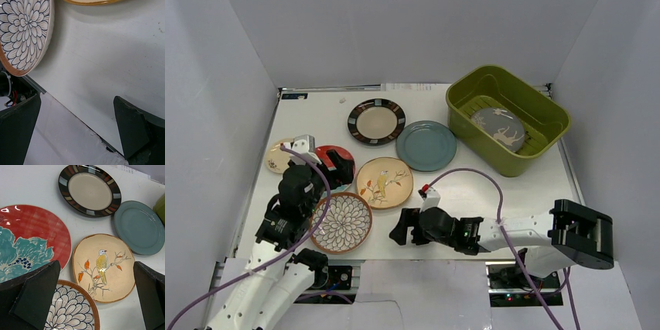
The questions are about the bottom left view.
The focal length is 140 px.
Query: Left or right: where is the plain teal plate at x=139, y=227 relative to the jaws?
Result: right
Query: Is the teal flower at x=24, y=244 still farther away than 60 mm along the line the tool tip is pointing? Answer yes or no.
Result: yes
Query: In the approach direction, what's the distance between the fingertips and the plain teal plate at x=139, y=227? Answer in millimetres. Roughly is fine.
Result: roughly 297 mm
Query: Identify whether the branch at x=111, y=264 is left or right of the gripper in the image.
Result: right
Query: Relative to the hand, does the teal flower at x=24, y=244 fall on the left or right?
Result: left
